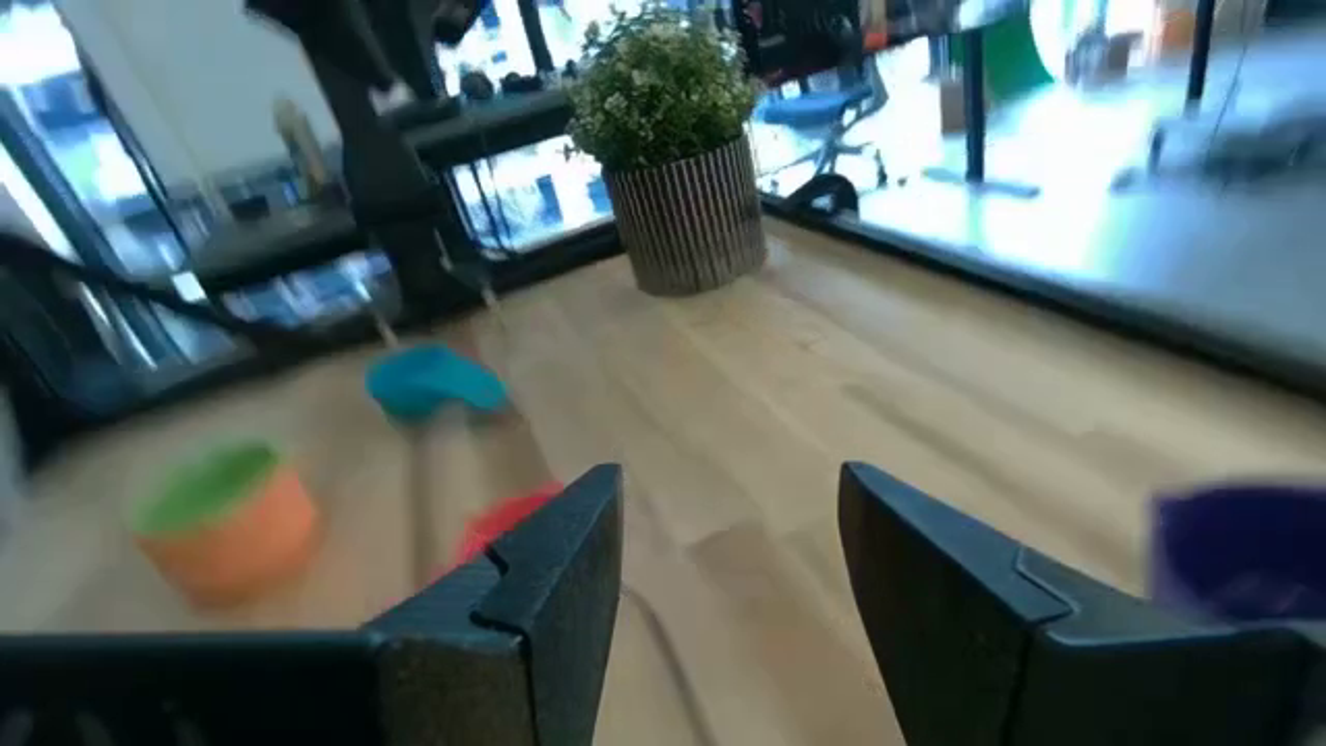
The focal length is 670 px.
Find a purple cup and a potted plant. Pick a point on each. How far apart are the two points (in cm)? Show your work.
Purple cup: pixel (1235, 531), depth ≈ 22.2 cm
Potted plant: pixel (666, 92), depth ≈ 51.2 cm
Gap in the image plane ≈ 33.3 cm
Depth gap = 51.2 - 22.2 = 29.0 cm
Straight-line distance = √(gap in the image plane² + depth gap²) = √(33.3² + 29.0²) = 44.2 cm
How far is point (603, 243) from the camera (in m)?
0.76
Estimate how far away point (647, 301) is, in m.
0.61
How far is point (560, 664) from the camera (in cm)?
6.6
